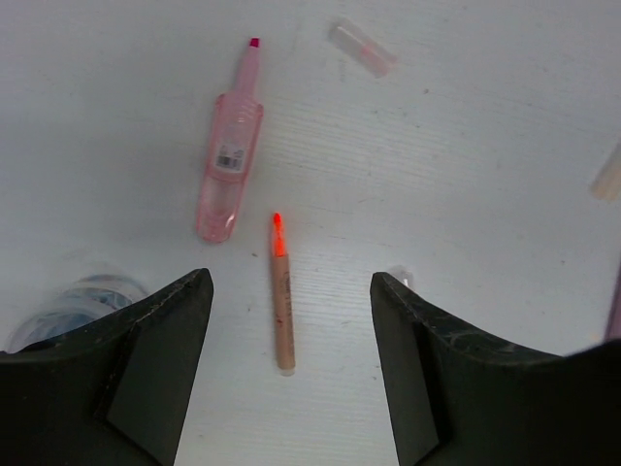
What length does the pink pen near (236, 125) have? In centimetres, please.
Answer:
11.7 cm or so.
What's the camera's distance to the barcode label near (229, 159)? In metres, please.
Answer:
Roughly 0.218 m.
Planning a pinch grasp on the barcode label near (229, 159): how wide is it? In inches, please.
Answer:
It's about 0.6 in across.
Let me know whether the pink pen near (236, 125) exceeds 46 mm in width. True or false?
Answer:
False.
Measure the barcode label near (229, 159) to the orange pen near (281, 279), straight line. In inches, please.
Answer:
approx 3.1 in
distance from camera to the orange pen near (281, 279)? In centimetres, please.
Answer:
It's about 23.7 cm away.
